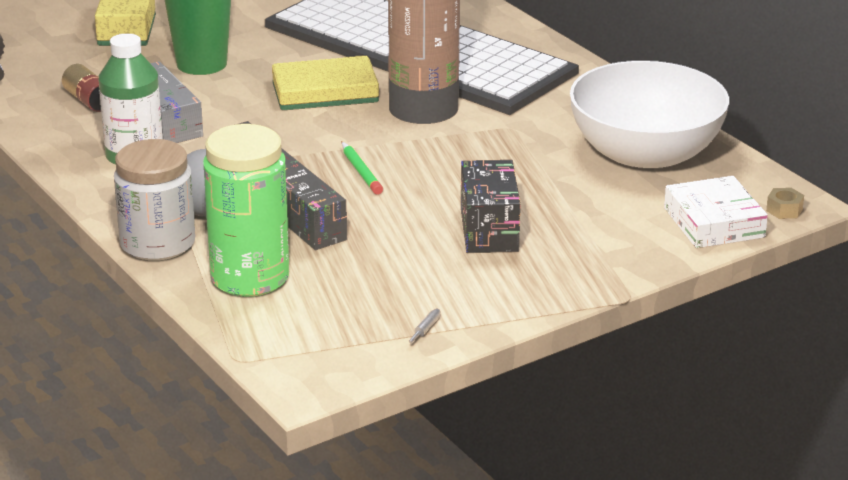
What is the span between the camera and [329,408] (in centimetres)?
170.4

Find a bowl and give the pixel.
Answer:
(648, 109)

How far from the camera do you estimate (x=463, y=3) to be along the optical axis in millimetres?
2418

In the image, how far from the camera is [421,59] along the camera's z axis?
2.11 metres

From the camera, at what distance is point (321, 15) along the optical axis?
2347 mm

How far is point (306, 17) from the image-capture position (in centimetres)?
234.5

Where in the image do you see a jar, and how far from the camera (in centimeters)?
(246,210), 179.8 centimeters

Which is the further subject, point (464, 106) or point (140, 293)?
point (464, 106)

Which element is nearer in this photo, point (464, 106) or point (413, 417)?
point (464, 106)

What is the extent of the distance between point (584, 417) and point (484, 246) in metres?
0.88

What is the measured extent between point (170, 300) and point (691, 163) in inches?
22.66

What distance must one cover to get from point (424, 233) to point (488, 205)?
0.289 ft

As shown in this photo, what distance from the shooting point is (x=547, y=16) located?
2.54 m

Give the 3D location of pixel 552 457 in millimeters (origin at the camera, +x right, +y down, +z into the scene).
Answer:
(183, 310, 2853)

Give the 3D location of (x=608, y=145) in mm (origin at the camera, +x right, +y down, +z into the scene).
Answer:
(187, -96, 2026)

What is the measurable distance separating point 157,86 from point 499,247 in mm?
403

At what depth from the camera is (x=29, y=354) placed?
10.834 ft

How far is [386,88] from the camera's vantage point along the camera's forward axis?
222.2 cm

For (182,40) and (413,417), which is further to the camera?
(413,417)
